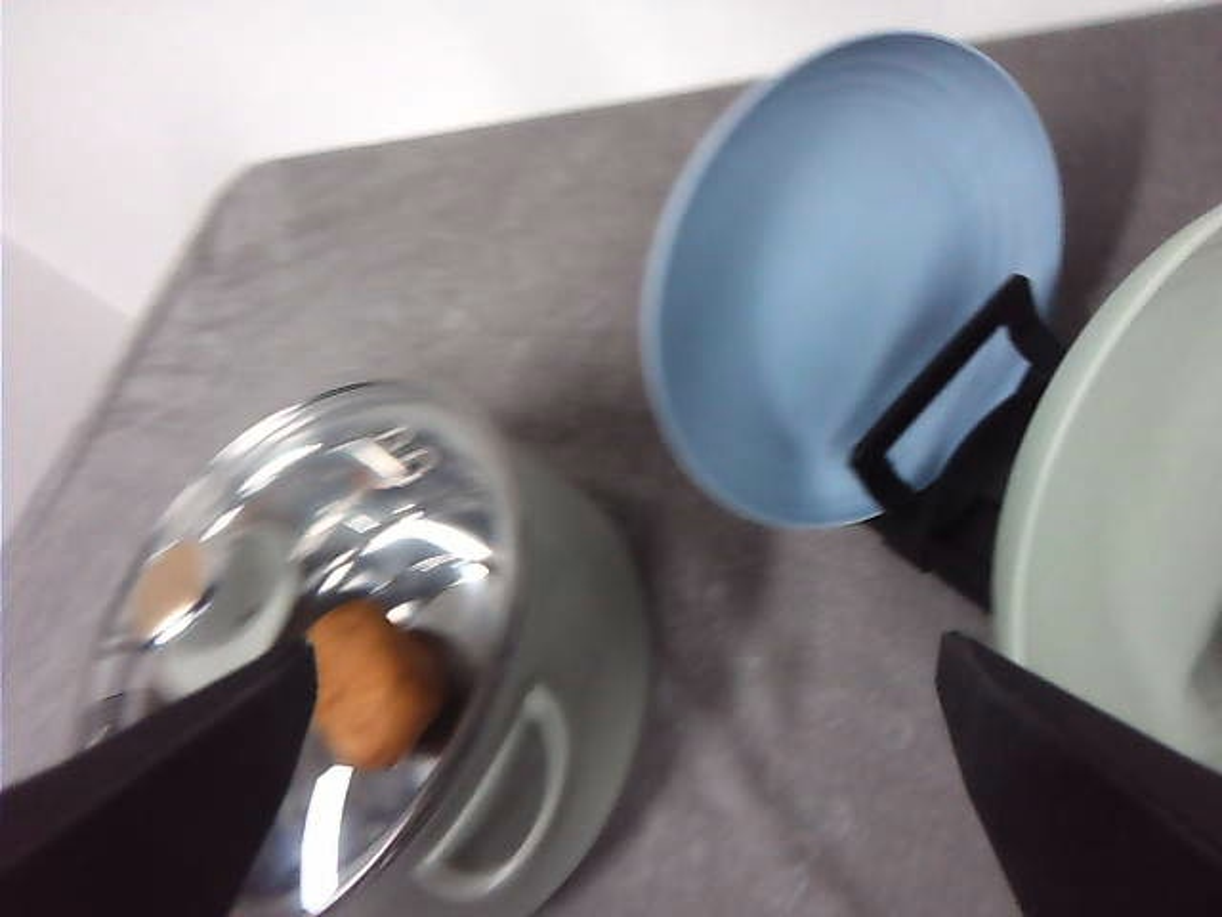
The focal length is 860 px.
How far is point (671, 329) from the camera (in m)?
0.332
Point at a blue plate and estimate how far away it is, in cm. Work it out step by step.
Pixel: (854, 209)
Edge pixels: (680, 459), (1002, 71)
Size in pixels = √((1002 − 680)² + (459 − 71)²) = 504 px
Real size ≈ 19.4 cm
Distance = focal length × real size ÷ size in pixels = 860 × 19.4 ÷ 504 = 33.1 cm
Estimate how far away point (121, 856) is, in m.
0.080
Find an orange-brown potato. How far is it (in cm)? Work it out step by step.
Pixel: (379, 669)
Edge pixels: (372, 605), (383, 767)
Size in pixels = √((383 − 372)² + (767 − 605)²) = 162 px
Real size ≈ 7.7 cm
Distance = focal length × real size ÷ size in pixels = 860 × 7.7 ÷ 162 = 40.9 cm
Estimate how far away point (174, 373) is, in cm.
78.8
